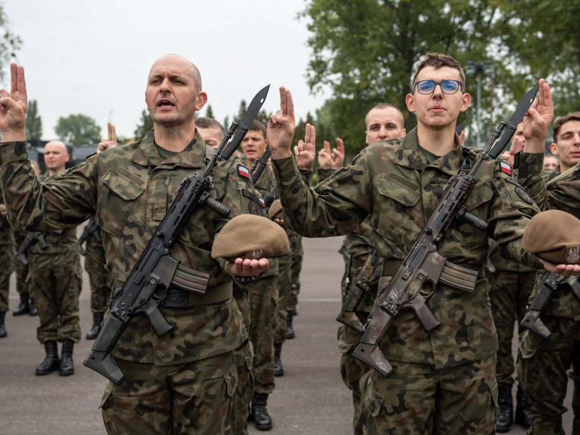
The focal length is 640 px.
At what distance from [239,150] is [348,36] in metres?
23.3

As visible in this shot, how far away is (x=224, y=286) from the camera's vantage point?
3056 millimetres

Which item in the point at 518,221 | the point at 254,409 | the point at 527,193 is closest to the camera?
the point at 518,221

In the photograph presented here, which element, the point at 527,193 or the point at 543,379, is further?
the point at 543,379

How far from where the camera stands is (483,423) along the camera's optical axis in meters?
2.94

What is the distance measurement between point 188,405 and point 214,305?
466 mm

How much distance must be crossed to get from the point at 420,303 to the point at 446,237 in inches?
13.6

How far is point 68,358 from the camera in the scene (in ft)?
21.3

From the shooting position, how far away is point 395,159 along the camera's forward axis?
3162 millimetres

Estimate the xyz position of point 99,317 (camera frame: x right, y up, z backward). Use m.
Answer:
(-2.44, -1.29, -8.22)

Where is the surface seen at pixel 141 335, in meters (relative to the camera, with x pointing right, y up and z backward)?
(-0.68, -0.55, -2.96)

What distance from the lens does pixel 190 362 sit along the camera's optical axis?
9.63 ft

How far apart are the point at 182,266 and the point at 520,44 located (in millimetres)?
24600

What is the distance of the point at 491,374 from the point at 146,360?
1599 millimetres

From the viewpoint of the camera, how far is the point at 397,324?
119 inches

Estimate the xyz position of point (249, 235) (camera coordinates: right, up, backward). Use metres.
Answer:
(-0.16, -0.07, -2.59)

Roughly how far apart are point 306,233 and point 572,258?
1.13 meters

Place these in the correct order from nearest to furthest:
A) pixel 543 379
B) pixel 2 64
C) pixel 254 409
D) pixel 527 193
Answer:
pixel 527 193 < pixel 543 379 < pixel 254 409 < pixel 2 64

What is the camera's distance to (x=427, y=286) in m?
3.02

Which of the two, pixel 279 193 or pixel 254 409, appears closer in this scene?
pixel 279 193

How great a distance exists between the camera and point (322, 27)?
31357mm

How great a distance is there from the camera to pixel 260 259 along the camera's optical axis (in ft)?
8.62

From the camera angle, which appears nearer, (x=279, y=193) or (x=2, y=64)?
(x=279, y=193)
